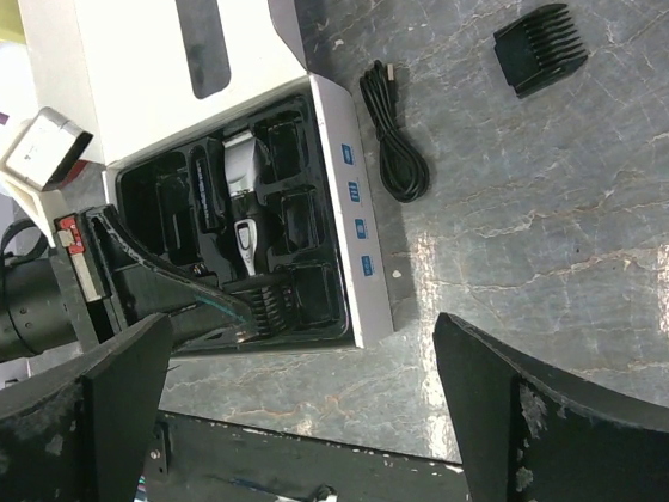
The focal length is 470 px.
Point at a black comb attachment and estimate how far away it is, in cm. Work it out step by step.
Location: (540, 49)
Edges: (523, 17), (555, 81)
Apparent span = sqrt((555 - 523)^2 + (81 - 17)^2) = 72 px
Actual span: about 4.9 cm
Distance from the camera = focal length * actual span / apparent span = 470 * 4.9 / 72 = 32.0 cm
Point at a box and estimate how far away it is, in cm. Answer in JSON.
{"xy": [152, 60], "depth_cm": 43.4}
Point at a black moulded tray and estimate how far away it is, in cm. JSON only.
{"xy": [163, 213], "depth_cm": 49.2}
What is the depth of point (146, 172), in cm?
48.6
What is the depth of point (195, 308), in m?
0.304
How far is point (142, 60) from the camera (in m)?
0.441
